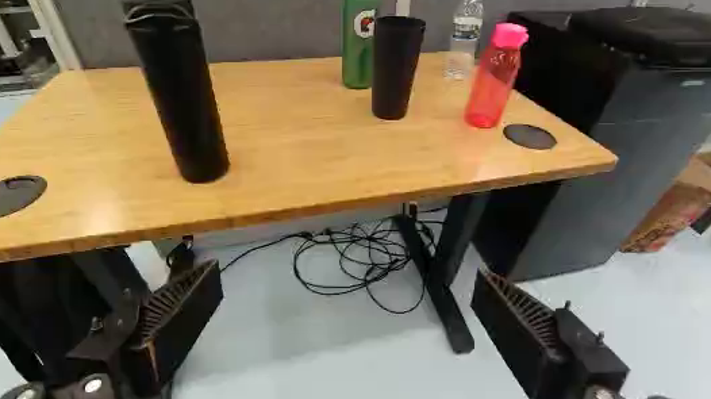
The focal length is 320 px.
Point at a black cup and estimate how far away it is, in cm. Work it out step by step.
Pixel: (398, 37)
Edges: (374, 67), (414, 69)
Size in the image = √((414 - 374)² + (69 - 67)²) = 40 px
Physical size ≈ 7.2 cm
Distance from the camera = focal length · physical size / size in the image = 320 · 7.2 / 40 = 57.6 cm
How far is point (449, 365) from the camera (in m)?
0.948
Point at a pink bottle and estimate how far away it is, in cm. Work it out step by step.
Pixel: (498, 71)
Edges: (478, 69), (513, 82)
Size in the image = √((513 - 478)² + (82 - 69)²) = 37 px
Physical size ≈ 6.5 cm
Distance from the camera = focal length · physical size / size in the image = 320 · 6.5 / 37 = 56.2 cm
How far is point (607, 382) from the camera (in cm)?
10.7
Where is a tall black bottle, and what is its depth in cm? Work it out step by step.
Pixel: (161, 23)
Edges: (147, 83), (207, 64)
Size in the image = √((207 - 147)² + (83 - 64)²) = 63 px
Physical size ≈ 7.1 cm
Distance from the camera = focal length · physical size / size in the image = 320 · 7.1 / 63 = 36.1 cm
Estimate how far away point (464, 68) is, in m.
0.791
